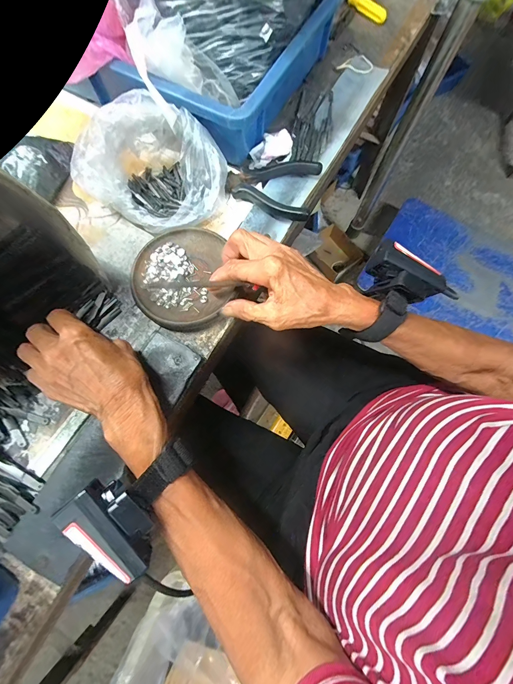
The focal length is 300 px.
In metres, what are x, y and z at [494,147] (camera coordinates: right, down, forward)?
(0.983, -0.802, 1.234)

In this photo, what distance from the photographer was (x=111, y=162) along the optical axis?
0.32 metres

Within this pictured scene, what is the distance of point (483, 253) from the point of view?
0.94m

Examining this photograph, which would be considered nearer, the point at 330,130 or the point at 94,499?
the point at 94,499

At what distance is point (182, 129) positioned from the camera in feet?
1.04

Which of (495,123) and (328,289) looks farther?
(495,123)

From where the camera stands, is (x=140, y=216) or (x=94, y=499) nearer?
(x=94, y=499)

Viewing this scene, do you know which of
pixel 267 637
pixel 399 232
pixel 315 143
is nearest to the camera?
pixel 267 637

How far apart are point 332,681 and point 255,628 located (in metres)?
0.05

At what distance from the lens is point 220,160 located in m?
0.33

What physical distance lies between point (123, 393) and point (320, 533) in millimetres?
220

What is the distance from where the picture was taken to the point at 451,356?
28.8 cm

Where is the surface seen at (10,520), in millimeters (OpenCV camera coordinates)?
(-207, 150, 251)

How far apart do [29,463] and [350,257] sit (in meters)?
1.03

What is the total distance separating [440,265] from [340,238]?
329 mm

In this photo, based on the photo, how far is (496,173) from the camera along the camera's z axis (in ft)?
3.88

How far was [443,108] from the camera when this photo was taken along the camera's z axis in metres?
1.31

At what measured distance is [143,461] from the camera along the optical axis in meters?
0.23

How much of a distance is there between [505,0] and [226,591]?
7.718ft

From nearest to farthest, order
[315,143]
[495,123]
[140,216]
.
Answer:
[140,216] < [315,143] < [495,123]

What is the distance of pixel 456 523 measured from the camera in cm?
20.5

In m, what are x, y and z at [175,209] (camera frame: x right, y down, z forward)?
(-0.094, -0.154, 0.347)

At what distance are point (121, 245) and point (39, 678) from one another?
72.3 cm
